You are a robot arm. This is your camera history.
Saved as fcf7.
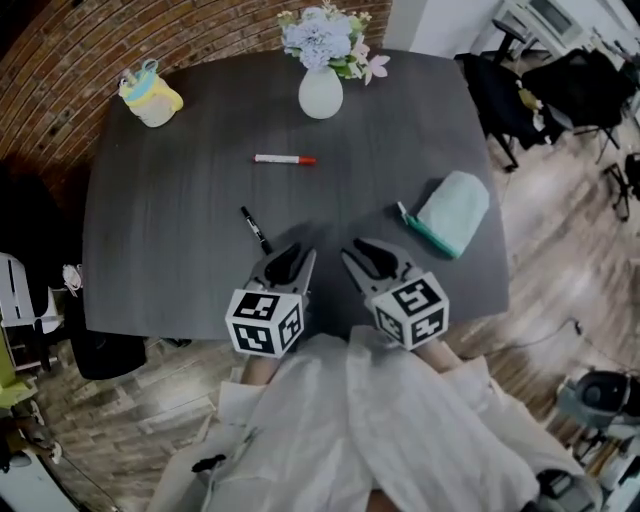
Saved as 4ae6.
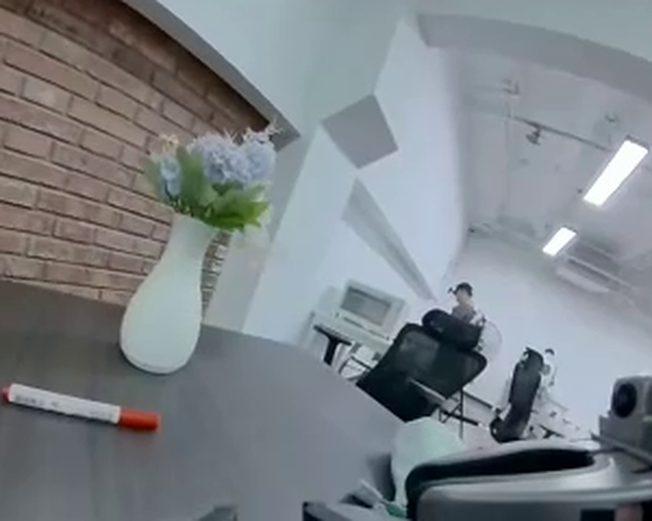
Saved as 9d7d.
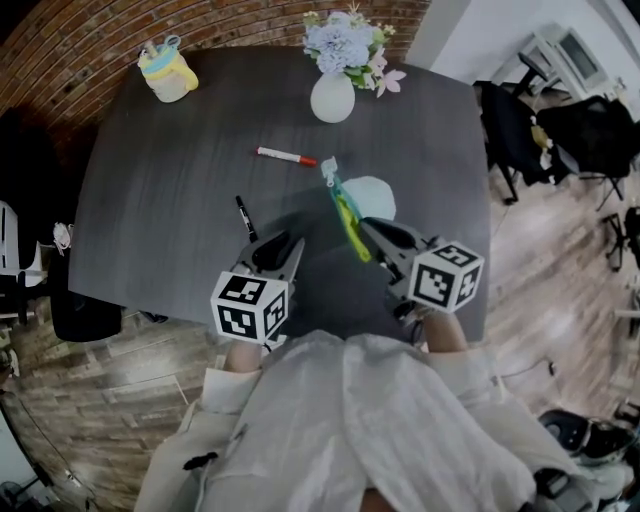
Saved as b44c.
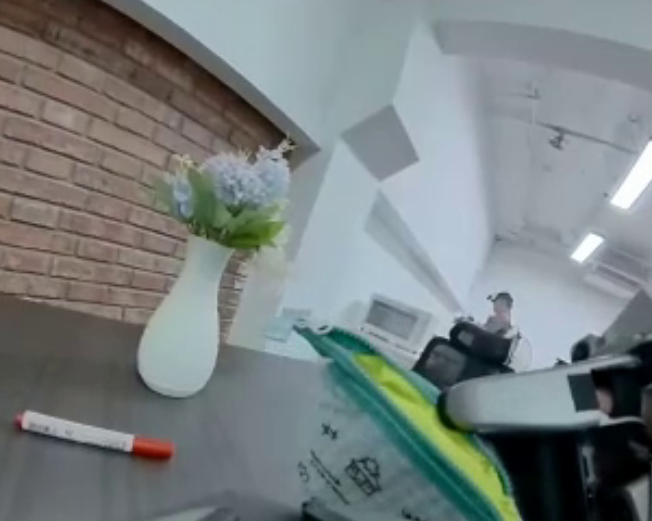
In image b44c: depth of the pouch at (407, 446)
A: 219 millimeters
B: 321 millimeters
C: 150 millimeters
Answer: C
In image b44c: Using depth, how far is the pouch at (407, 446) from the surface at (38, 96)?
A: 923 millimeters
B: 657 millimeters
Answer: A
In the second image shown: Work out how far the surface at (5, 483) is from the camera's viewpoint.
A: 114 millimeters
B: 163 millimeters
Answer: A
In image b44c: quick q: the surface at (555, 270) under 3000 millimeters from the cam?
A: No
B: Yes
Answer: A
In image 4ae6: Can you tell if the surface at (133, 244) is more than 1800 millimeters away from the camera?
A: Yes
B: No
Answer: B
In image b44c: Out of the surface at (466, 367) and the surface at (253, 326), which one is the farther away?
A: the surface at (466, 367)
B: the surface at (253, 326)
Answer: A
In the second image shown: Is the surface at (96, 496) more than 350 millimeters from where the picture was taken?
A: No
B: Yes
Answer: A
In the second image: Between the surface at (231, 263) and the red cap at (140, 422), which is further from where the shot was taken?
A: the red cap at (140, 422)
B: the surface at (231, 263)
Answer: B
